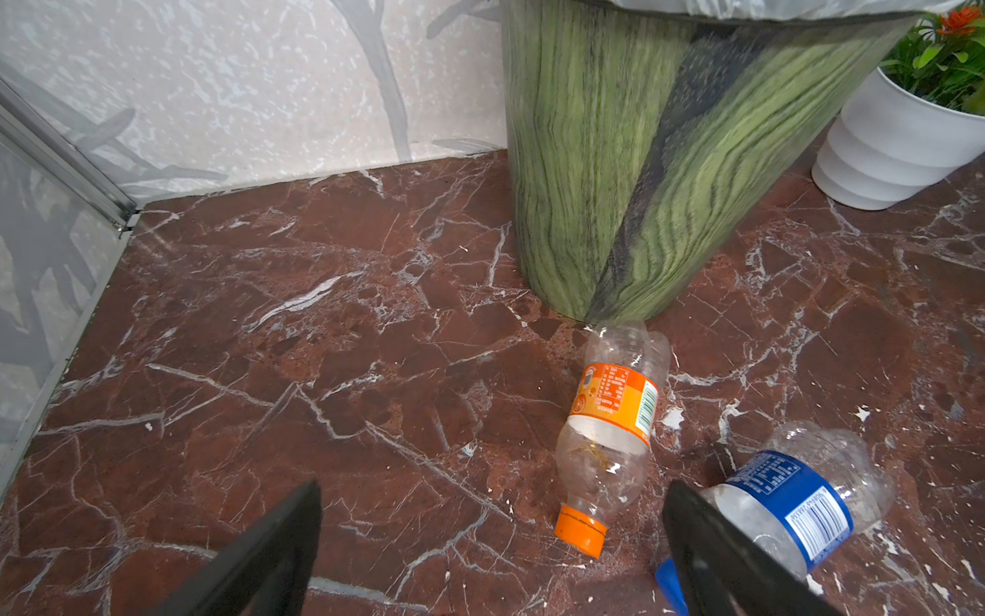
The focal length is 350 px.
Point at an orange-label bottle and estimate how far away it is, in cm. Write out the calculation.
Position in the image: (617, 394)
Endpoints: (610, 422), (631, 370)
Size in pixels = √((631 − 610)² + (422 − 370)²) = 56 px
Actual size ≈ 4.0 cm
Depth = focal length × actual size ÷ size in pixels = 350 × 4.0 ÷ 56 = 25.0 cm
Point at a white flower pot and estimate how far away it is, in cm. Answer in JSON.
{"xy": [898, 142], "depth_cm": 33.5}
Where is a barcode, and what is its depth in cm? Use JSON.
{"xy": [819, 522], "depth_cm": 20.2}
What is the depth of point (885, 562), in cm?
23.8
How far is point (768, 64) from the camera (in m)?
0.135
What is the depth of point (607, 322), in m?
0.325
